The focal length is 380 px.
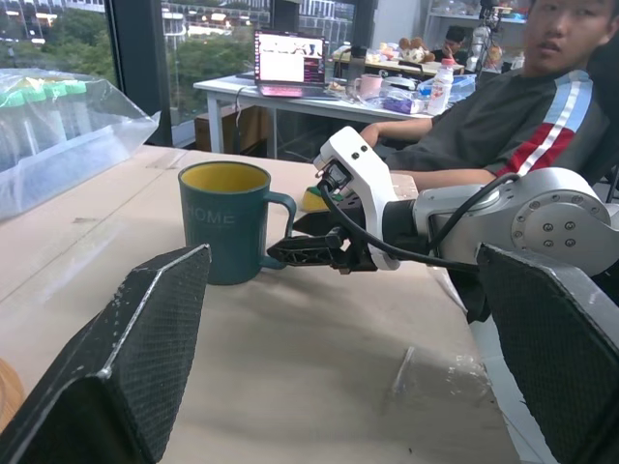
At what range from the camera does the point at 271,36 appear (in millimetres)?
1295

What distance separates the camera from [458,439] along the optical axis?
0.763 ft

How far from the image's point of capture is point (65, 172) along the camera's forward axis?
485 mm

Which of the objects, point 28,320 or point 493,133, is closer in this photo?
point 28,320

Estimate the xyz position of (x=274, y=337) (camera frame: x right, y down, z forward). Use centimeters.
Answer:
(-2.6, 8.2, 29.4)

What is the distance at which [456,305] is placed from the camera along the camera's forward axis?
0.35 metres

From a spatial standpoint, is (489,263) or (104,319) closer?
(104,319)

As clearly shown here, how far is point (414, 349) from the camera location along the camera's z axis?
0.29 meters

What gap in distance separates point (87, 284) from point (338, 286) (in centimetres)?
22.3

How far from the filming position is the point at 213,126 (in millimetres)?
1364

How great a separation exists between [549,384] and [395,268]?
22.5 centimetres

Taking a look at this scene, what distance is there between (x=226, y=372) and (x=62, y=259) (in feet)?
0.71

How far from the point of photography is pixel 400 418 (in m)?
0.24

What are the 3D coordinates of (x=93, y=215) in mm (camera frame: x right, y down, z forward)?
(-250, -19, 442)

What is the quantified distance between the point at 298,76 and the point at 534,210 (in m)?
1.31

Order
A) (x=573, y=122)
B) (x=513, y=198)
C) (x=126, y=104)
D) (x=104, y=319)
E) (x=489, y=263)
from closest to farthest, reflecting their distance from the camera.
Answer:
(x=104, y=319) → (x=489, y=263) → (x=513, y=198) → (x=126, y=104) → (x=573, y=122)

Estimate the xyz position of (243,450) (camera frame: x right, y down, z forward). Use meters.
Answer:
(-0.037, 0.125, 0.214)

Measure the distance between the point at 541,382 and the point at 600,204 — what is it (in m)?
0.19

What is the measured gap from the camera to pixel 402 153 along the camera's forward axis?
104.8 centimetres

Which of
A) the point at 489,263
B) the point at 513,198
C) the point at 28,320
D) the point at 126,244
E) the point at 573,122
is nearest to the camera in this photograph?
the point at 489,263

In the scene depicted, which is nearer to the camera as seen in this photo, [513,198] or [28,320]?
[513,198]

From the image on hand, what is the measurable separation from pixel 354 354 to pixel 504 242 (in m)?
0.13

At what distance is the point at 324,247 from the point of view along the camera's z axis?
30.4cm
